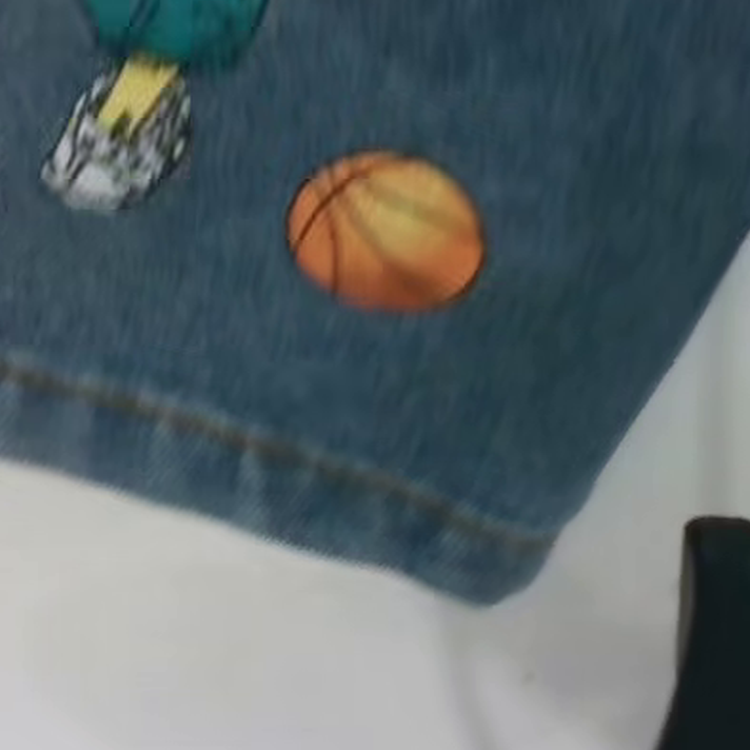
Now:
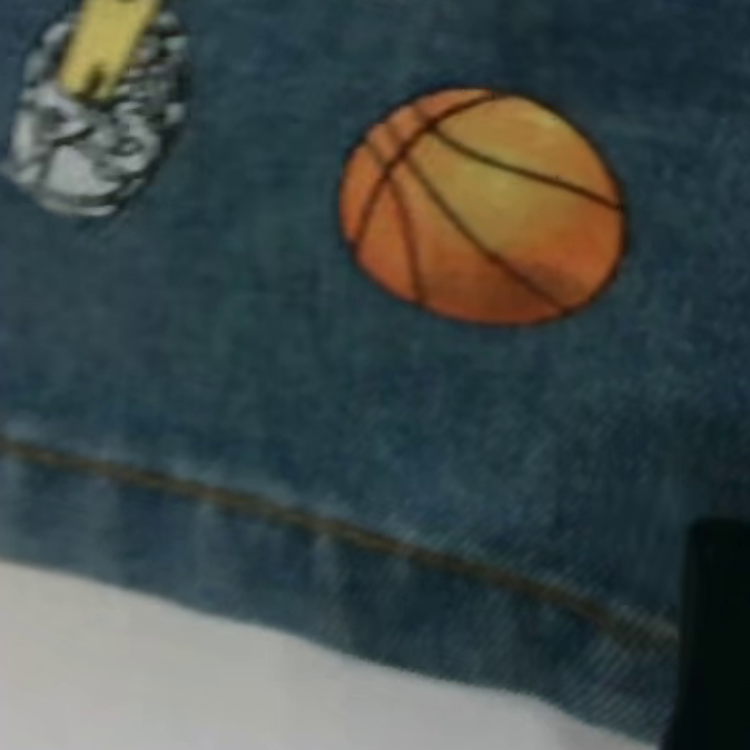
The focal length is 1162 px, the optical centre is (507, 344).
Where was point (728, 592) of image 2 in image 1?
on the gripper
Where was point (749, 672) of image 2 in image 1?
on the gripper
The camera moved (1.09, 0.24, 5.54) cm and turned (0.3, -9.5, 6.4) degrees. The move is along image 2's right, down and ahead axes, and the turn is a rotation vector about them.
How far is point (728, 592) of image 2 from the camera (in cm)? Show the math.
Same point in image 1: it moves with the camera, so can't triangulate
Depth ≈ 10.7 cm
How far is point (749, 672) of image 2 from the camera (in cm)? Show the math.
Same point in image 1: it moves with the camera, so can't triangulate
Depth ≈ 9.4 cm
